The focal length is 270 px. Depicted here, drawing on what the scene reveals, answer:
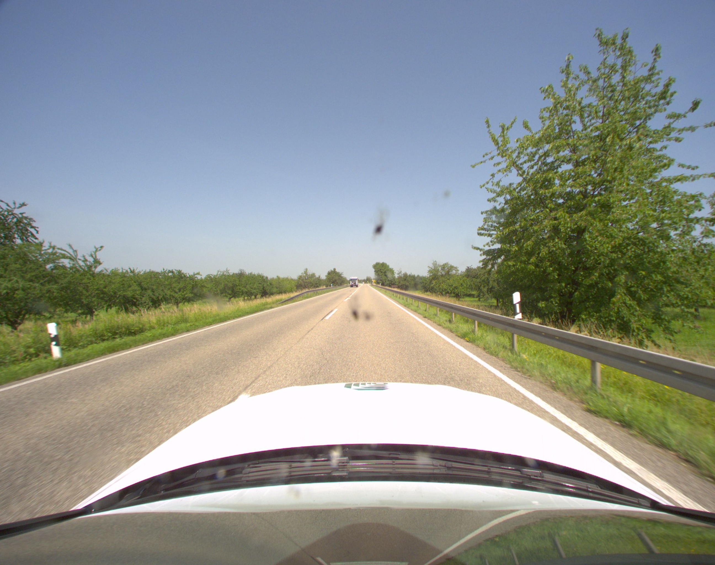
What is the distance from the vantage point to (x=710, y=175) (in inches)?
235

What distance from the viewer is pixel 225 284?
134 feet

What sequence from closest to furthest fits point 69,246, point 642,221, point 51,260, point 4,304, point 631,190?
point 631,190 → point 642,221 → point 4,304 → point 51,260 → point 69,246

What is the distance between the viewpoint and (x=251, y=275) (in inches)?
2345

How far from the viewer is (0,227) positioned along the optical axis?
24740mm

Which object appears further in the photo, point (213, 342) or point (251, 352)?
point (213, 342)

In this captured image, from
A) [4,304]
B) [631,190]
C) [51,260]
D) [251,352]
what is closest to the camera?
[251,352]

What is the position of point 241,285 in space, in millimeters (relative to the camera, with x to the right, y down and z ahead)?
(-21429, 858, 47522)

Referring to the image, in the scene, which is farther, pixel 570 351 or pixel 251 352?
pixel 251 352

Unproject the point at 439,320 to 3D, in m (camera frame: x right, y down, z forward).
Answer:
(2.83, 1.46, 9.89)

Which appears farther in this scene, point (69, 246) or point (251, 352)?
point (69, 246)

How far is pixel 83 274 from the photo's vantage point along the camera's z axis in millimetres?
21172

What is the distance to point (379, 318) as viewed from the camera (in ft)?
36.4

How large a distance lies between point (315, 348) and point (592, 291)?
854 cm

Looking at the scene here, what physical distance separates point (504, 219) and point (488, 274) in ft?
11.3

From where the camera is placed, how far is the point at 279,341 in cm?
708

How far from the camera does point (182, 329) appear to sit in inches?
348

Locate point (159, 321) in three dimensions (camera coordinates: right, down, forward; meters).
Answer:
(-8.16, 1.62, 10.74)

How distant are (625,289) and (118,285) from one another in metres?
36.3

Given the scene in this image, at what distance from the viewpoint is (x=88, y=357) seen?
5685 millimetres

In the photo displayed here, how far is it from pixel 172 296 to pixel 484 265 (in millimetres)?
29956

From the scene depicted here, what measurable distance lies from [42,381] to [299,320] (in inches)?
283

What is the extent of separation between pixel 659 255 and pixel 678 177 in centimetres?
251
